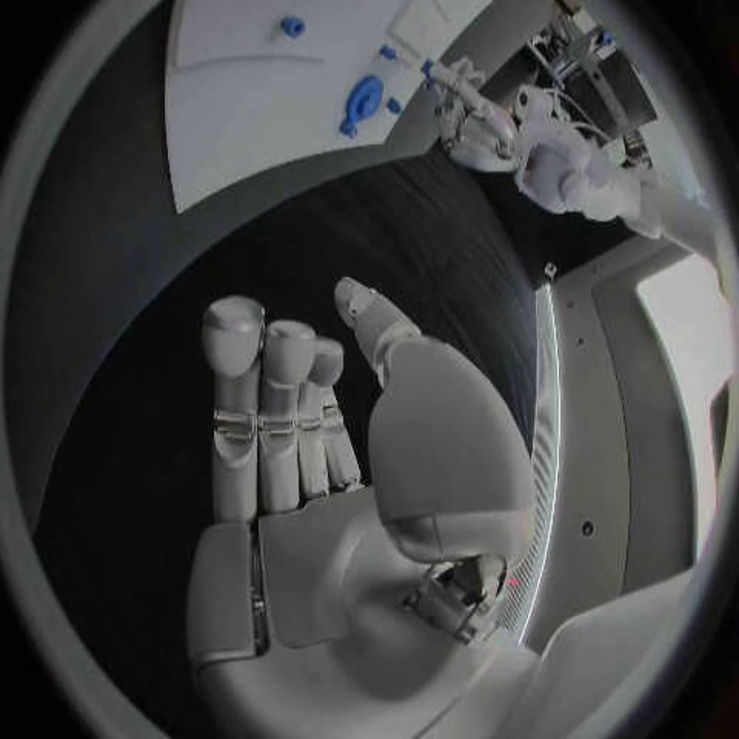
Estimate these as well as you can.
- Need the farther of the spot at pixel (x=447, y=277) and the spot at pixel (x=230, y=193) from the camera.
= spot at pixel (x=447, y=277)
- Need the farther of the spot at pixel (x=408, y=244) and the spot at pixel (x=214, y=210) from the camera.
= spot at pixel (x=408, y=244)
- Need the farther of the spot at pixel (x=200, y=247) and the spot at pixel (x=464, y=314) from the camera.
= spot at pixel (x=464, y=314)
- please estimate depth for the spot at pixel (x=294, y=150)
Use centimeters. Number only.
= 18.9
- Judging from the image, how far is the spot at pixel (x=294, y=150) from the spot at pixel (x=408, y=244)? Use centimeters. Number only.
= 87.9
